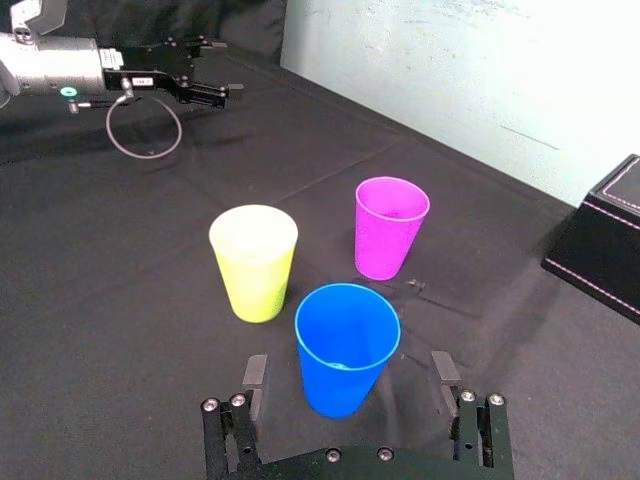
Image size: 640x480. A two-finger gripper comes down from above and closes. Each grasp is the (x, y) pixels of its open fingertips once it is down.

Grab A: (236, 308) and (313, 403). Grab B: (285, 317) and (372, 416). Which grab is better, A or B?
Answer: B

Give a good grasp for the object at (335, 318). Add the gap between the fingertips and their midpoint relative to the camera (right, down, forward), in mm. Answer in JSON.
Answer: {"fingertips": [[278, 334], [407, 365]], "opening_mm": 86, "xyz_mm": [12, 67, 256]}

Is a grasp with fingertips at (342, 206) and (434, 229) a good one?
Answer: Yes

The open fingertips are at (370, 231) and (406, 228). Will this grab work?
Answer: No

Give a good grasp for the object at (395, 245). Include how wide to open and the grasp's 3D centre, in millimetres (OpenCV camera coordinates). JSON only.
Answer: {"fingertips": [[340, 212], [432, 234]], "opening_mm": 84, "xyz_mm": [56, -21, 358]}

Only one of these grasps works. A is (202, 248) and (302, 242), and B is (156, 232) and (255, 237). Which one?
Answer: A

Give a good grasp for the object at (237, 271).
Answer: [[199, 262], [308, 257]]

